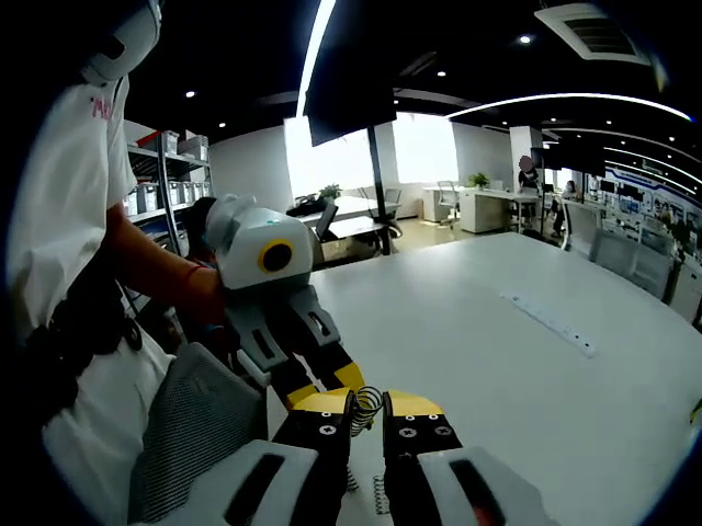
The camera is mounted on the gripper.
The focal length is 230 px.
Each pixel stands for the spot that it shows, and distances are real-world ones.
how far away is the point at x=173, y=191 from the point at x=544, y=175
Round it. 479 cm
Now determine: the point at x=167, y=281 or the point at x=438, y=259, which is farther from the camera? the point at x=438, y=259
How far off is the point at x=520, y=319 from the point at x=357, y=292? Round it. 42 cm
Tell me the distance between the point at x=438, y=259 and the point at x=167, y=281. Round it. 77 cm
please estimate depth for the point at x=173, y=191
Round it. 149 cm
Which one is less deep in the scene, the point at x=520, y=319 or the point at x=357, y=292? the point at x=520, y=319
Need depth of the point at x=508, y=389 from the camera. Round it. 28 cm
